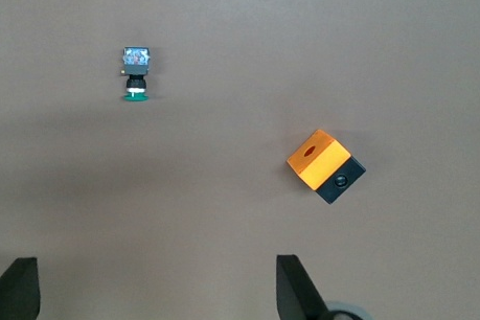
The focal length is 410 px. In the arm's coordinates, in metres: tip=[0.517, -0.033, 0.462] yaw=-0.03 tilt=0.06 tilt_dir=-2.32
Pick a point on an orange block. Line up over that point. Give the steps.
Orange block: at (324, 165)
Going straight down, the gripper lands at: (187, 103)
Gap right in the picture ≈ 0.191 m
Gap up in the picture ≈ -0.077 m
Picture right, in the arm's axes = (cos(yaw), sin(yaw)) = (cos(-0.03), sin(-0.03)) = (1.000, -0.030)
Picture up, in the arm's axes = (-sin(yaw), cos(yaw)) = (0.030, 1.000)
Move = gap right × picture right + gap up × picture up = 0.191 × (1.000, -0.030) + (-0.077) × (0.030, 1.000) = (0.189, -0.083) m
Goal = tip + move = (0.517, -0.033) + (0.189, -0.083) = (0.706, -0.116) m
Length of the move = √(0.189² + (-0.083)²) = 0.206 m
Lined up before moving (within 0.02 m)? 0.206 ≥ 0.02, so no
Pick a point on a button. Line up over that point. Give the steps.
Button: at (135, 73)
Going straight down, the gripper lands at: (187, 103)
Gap right in the picture ≈ -0.073 m
Gap up in the picture ≈ 0.049 m
Picture right, in the arm's axes = (cos(yaw), sin(yaw)) = (cos(-0.03), sin(-0.03)) = (1.000, -0.030)
Picture up, in the arm's axes = (-sin(yaw), cos(yaw)) = (0.030, 1.000)
Move = gap right × picture right + gap up × picture up = -0.073 × (1.000, -0.030) + 0.049 × (0.030, 1.000) = (-0.072, 0.051) m
Goal = tip + move = (0.517, -0.033) + (-0.072, 0.051) = (0.445, 0.018) m
Length of the move = √((-0.072)² + 0.051²) = 0.088 m
Lined up before moving (within 0.02 m)? 0.088 ≥ 0.02, so no
